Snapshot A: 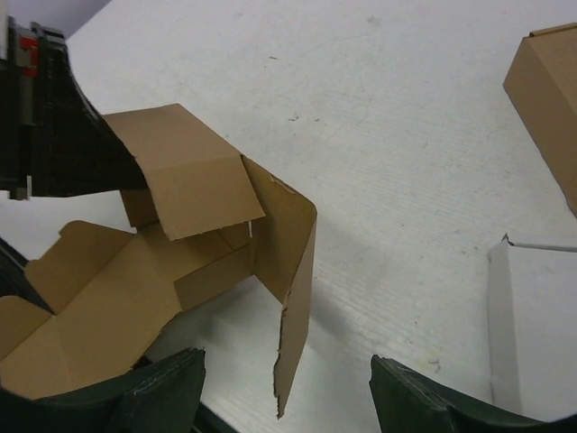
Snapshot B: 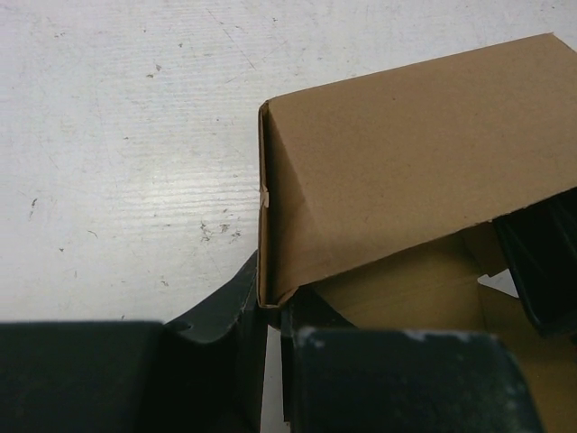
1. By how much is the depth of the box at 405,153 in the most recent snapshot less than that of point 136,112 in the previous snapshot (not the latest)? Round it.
0.14 metres
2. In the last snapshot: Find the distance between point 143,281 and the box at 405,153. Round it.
0.16 metres
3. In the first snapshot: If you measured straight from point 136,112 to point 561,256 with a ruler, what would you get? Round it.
0.29 metres
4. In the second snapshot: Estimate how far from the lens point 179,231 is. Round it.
0.20 metres
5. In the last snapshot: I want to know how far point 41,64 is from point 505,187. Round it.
0.25 metres
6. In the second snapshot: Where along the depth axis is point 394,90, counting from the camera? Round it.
0.11 metres
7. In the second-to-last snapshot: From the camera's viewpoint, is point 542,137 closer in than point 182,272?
no
